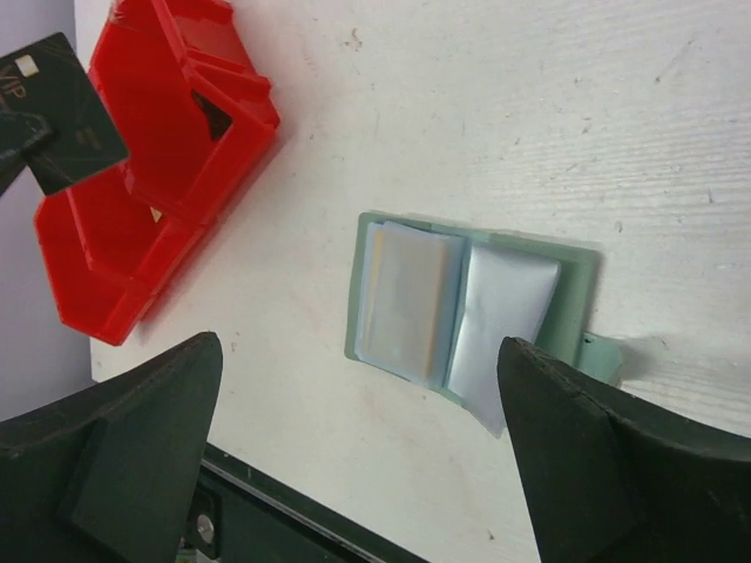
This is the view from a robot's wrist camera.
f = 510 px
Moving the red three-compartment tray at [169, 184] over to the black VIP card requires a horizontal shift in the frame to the left.
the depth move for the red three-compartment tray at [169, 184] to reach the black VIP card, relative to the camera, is closer
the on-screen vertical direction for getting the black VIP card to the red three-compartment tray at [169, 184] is down
